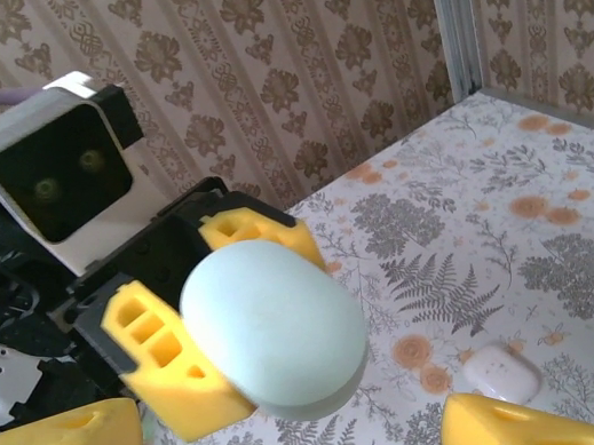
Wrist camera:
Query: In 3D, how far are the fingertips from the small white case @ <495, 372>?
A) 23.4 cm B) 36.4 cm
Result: B
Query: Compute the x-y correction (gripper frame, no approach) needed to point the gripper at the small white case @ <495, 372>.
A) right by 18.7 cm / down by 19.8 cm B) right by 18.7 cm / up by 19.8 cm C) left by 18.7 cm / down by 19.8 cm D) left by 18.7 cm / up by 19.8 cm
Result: A
